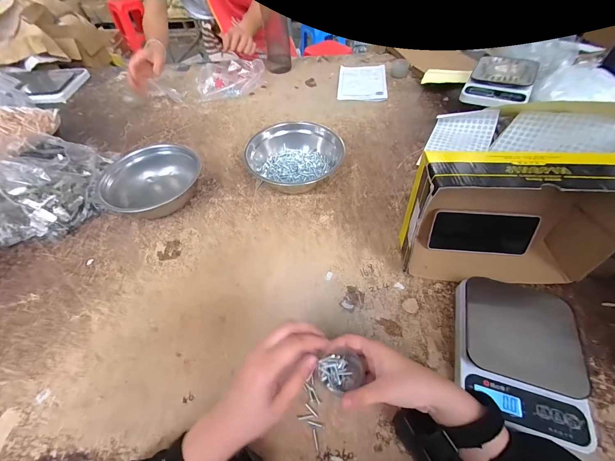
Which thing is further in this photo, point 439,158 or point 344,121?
point 344,121

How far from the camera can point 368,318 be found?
43.6 cm

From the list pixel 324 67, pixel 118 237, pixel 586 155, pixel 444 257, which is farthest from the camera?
pixel 324 67

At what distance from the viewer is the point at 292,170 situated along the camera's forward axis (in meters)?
0.614

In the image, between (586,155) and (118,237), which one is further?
(118,237)

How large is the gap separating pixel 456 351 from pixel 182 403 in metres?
0.383

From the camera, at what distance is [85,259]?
531 mm

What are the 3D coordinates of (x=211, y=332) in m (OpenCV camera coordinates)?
(-0.151, 0.161, 0.435)

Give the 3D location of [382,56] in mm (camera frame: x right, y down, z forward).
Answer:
(283, -654, 1044)

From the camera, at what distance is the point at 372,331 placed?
42.2 cm

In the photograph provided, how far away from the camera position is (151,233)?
559 millimetres

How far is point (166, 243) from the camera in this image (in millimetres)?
542

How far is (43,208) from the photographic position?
0.532 m

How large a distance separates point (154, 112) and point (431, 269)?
88.7cm

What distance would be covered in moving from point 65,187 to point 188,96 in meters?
0.496

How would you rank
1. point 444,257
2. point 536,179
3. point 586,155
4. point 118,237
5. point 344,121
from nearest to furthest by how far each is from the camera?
point 536,179
point 586,155
point 444,257
point 118,237
point 344,121

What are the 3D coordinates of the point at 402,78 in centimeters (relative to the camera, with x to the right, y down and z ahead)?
(31.5, -50.2, 91.5)

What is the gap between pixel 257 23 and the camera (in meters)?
0.958

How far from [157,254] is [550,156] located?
64.9cm

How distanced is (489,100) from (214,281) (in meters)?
0.764

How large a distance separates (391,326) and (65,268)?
594mm

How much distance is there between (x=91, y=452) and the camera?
0.349 metres

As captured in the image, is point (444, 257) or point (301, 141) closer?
point (444, 257)
